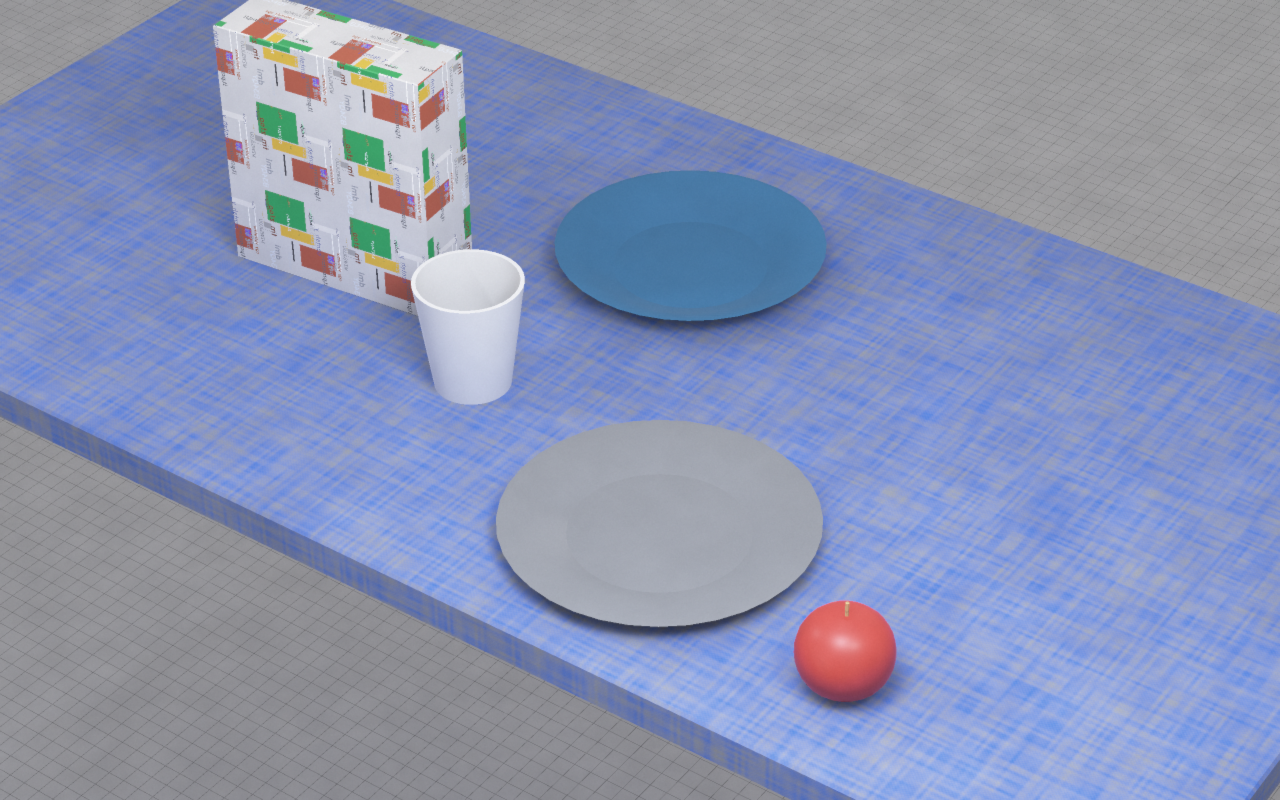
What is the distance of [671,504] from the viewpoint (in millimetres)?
1914

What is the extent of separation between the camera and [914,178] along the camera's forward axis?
12.492ft

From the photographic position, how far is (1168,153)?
12.647 ft

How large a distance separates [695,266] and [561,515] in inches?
12.50

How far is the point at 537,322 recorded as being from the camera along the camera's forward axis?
2095mm

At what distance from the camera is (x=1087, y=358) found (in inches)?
80.84

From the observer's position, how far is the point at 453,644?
305.5cm

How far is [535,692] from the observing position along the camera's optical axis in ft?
9.818

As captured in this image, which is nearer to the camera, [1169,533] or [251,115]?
[1169,533]

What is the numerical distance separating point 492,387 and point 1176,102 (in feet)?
7.141

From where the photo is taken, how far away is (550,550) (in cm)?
186.7

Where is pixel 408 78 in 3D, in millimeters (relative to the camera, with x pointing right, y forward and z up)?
(-163, 1983, 226)

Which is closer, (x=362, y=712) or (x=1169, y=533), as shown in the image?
(x=1169, y=533)

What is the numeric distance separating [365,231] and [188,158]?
0.270 m

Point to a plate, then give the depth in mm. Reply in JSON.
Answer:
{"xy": [659, 523], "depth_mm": 1897}

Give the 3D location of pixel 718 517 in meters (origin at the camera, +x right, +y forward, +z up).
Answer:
(0.053, 1.902, -0.079)

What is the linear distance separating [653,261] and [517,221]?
0.406ft

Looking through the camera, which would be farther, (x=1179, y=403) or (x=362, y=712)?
(x=362, y=712)
